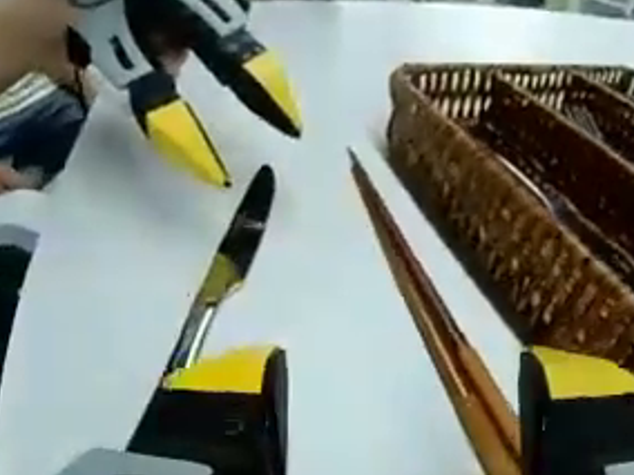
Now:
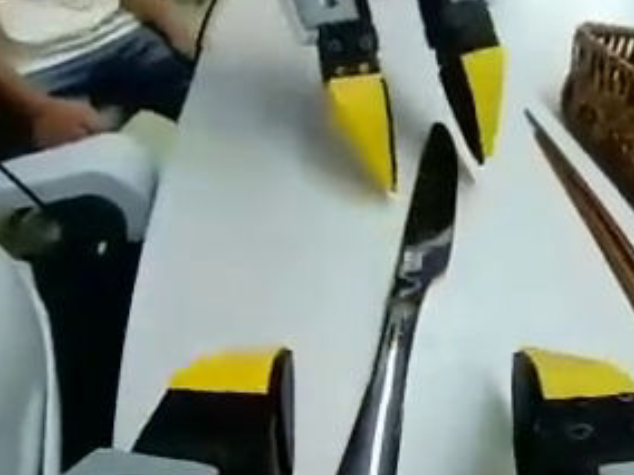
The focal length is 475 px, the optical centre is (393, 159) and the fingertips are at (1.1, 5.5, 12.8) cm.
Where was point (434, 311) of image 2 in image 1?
[229, 316]
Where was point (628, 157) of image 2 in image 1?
[433, 181]
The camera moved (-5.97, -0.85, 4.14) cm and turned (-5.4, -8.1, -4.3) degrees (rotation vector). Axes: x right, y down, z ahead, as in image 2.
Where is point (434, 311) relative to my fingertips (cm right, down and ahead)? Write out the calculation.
In image 1: (229, 316)
Lens distortion: too large to triangulate
Estimated depth ≈ 15.6 cm
Right of the camera ≈ 1.4 cm
Down from the camera ≈ 5.2 cm
Offset = (right, down, depth) - fingertips = (1.4, 5.2, 15.6) - (1.1, 5.5, 12.8) = (0.3, -0.3, 2.8) cm
Is that point where the fingertips would close? no
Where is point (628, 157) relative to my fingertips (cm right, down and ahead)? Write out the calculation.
In image 1: (433, 181)
Lens distortion: too large to triangulate
Estimated depth ≈ 21.8 cm
Right of the camera ≈ 11.8 cm
Down from the camera ≈ -0.1 cm
Offset = (right, down, depth) - fingertips = (11.8, -0.1, 21.8) - (1.1, 5.5, 12.8) = (10.7, -5.6, 9.0) cm
Is that point where the fingertips would close? no
